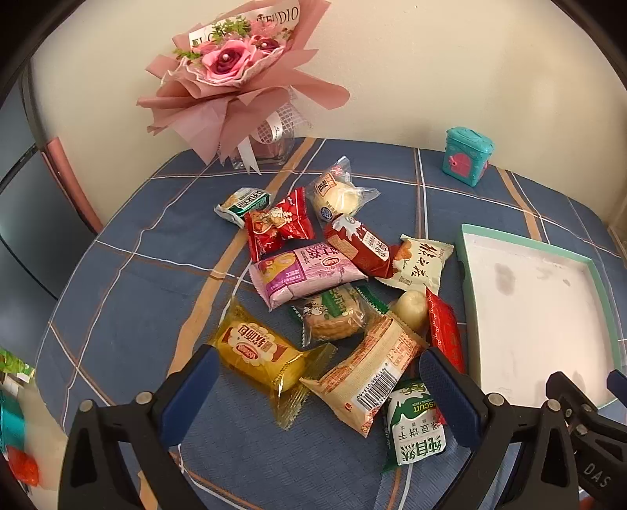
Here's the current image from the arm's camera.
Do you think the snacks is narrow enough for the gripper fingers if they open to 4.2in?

Yes

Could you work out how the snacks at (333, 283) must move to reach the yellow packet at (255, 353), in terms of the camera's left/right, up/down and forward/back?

2.4in left / 2.0in down / 2.6in back

